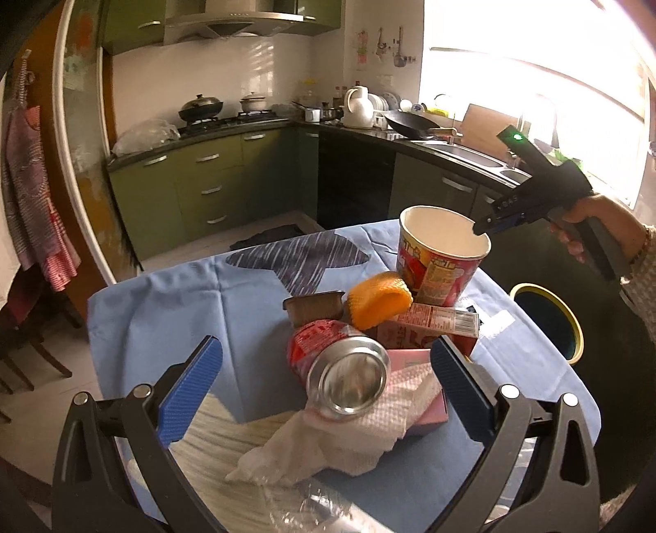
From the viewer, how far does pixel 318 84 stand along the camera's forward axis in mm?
1811

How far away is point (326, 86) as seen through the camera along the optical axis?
1754mm

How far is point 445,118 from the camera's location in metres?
1.186

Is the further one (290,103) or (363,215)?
(290,103)

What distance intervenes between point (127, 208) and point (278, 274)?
1449mm

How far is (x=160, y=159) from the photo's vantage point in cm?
114.7

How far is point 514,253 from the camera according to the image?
0.700 metres

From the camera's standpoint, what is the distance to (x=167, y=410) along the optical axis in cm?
6.0

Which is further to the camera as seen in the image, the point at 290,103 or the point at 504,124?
the point at 290,103

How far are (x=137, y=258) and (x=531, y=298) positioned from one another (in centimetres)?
201.7

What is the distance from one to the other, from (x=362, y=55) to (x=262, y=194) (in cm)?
136.8

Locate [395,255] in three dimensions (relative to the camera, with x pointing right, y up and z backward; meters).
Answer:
(0.123, 0.023, -0.430)

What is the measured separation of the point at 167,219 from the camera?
139.2 centimetres

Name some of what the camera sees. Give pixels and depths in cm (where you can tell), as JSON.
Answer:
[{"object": "blue tablecloth", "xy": [164, 311], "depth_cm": 30.8}, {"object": "yellow-rimmed bin", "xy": [547, 324]}, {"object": "crumpled paper towel", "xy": [340, 434], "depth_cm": 16.5}, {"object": "red can", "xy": [340, 369], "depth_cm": 16.1}]

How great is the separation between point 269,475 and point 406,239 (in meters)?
0.302

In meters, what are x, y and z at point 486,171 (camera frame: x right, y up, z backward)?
(0.586, 0.354, -0.736)

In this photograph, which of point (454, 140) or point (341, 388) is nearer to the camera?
point (341, 388)

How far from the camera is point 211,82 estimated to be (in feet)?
4.644
